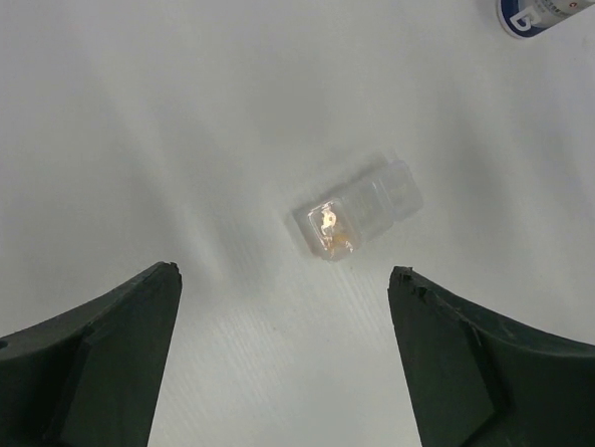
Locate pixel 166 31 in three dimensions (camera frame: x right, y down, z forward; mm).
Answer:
(-85, -124, 252)

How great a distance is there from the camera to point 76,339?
8.0cm

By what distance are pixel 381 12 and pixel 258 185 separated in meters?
0.167

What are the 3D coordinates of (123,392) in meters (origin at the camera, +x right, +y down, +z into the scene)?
(-0.045, 0.044, 0.100)

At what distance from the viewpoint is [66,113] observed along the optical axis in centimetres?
23.4

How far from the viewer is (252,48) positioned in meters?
0.270

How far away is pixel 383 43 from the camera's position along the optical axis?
30.2 centimetres

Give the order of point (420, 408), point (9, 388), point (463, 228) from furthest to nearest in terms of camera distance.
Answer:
point (463, 228) > point (420, 408) > point (9, 388)

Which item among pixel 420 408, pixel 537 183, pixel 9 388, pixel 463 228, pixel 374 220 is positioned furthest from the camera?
pixel 537 183

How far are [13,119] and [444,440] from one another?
0.265 metres

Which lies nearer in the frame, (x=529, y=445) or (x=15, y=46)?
(x=529, y=445)

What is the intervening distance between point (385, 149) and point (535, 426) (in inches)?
10.05

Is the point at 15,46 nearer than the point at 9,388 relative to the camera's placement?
No

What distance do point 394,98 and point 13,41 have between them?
253 millimetres

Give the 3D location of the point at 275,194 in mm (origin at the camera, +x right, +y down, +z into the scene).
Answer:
(-15, -20, 273)

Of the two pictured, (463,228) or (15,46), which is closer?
(15,46)

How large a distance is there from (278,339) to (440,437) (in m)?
0.180

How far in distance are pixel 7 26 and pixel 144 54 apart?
7.5 cm

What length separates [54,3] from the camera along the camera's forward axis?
0.763 feet

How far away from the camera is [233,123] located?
265 millimetres

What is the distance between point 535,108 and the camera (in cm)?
35.0

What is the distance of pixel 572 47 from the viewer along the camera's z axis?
36.5 centimetres

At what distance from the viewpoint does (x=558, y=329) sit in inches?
13.94
